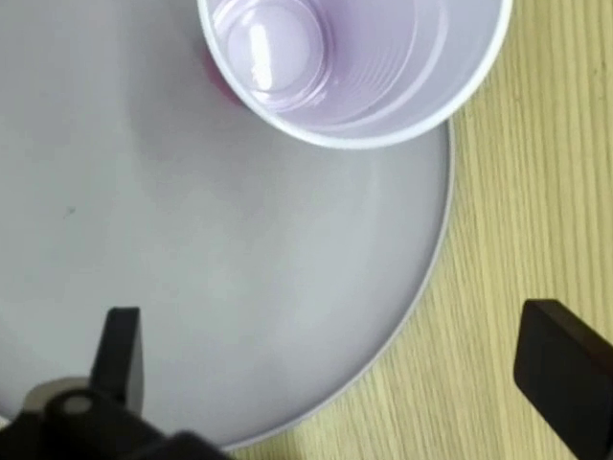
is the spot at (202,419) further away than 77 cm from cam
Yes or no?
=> no
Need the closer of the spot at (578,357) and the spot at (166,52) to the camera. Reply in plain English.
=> The nearer to the camera, of the spot at (578,357) and the spot at (166,52), is the spot at (578,357).
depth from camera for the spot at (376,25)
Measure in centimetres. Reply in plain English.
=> The spot at (376,25) has a depth from the camera of 28.5 cm.
